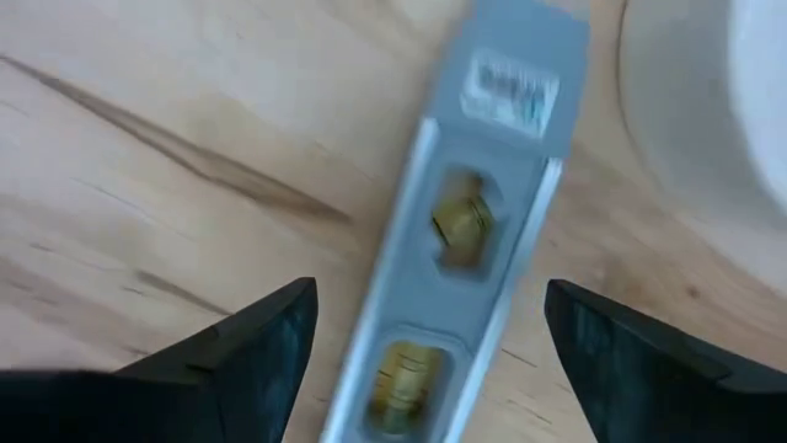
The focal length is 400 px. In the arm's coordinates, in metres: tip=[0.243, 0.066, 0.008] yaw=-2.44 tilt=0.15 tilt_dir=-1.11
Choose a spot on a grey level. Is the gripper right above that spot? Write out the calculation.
Grey level: pixel (498, 118)
Going straight down, the gripper lands at: (434, 291)
Error right in the picture ≈ 0.016 m
Error up in the picture ≈ 0.047 m
Picture right, in the arm's axes = (cos(yaw), sin(yaw)) = (cos(-2.44), sin(-2.44)) = (-0.764, -0.645)
Picture up, in the arm's axes = (-sin(yaw), cos(yaw)) = (0.645, -0.764)
Move = error right × picture right + error up × picture up = 0.016 × (-0.764, -0.645) + 0.047 × (0.645, -0.764) = (0.018, -0.046) m
New position = tip + move = (0.243, 0.066) + (0.018, -0.046) = (0.261, 0.020) m
Length of the move = √(0.018² + (-0.046)²) = 0.049 m
Lined up (within 0.02 m)? 0.049 ≥ 0.02, so no
